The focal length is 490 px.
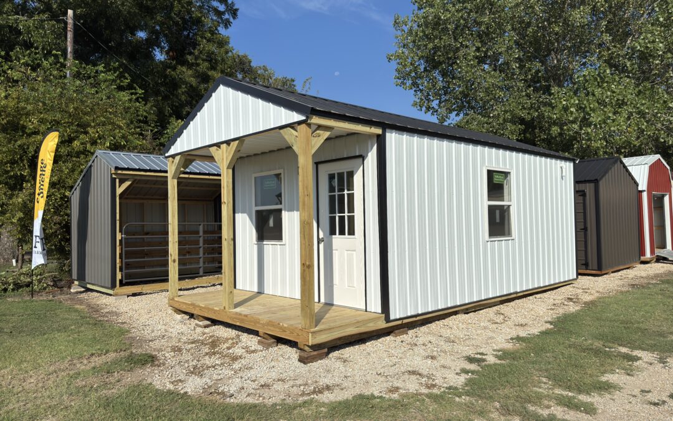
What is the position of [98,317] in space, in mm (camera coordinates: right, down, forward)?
(-3645, 1629, 7500)

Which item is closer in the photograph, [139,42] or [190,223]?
[190,223]

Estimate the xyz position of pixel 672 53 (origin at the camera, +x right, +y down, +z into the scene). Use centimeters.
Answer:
(1301, -608, 1898)

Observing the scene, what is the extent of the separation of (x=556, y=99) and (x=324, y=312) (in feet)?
52.4

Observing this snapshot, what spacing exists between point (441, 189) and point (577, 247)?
6.14 metres

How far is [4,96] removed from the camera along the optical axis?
39.5ft

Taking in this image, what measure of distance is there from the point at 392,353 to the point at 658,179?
485 inches

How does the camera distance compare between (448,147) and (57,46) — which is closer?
(448,147)

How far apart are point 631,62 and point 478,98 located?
6.04 meters

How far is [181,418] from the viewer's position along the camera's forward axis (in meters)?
3.57

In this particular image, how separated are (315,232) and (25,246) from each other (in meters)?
8.51

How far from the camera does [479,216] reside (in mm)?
7004

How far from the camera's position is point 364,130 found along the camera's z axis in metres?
5.46

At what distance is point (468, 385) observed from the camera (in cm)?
409

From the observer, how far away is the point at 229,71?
2227 cm

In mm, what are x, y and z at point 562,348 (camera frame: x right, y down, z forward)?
(2359, 1444, 5121)

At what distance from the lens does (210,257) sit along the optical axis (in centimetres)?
1125

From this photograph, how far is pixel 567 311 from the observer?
7070 millimetres

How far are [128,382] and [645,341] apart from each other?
531 cm

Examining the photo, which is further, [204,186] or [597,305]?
[204,186]

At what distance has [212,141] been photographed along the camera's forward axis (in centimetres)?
652

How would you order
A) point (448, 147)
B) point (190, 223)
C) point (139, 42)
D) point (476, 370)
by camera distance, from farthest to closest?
1. point (139, 42)
2. point (190, 223)
3. point (448, 147)
4. point (476, 370)

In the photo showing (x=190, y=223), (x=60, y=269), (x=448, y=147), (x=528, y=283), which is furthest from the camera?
(x=60, y=269)
